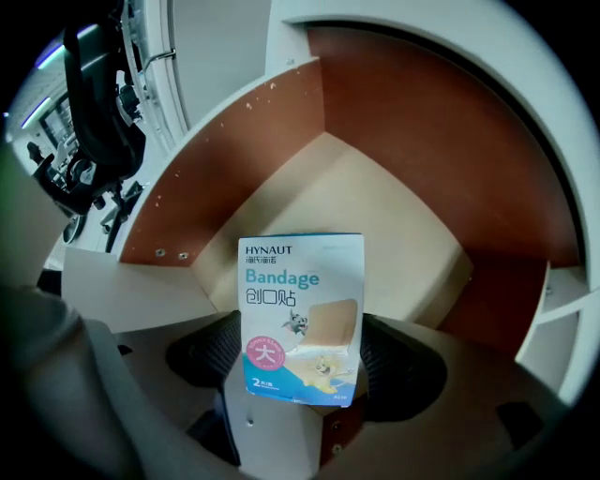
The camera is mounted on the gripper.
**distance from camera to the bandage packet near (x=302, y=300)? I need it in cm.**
7.5

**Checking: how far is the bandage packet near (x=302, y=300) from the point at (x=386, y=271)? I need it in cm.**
11.2

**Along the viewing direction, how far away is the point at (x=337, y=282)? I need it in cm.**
7.4

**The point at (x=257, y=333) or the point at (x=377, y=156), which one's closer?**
point at (x=257, y=333)

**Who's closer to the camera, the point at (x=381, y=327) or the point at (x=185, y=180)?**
point at (x=381, y=327)

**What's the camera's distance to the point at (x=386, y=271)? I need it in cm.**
14.0

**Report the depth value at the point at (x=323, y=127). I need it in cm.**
16.0

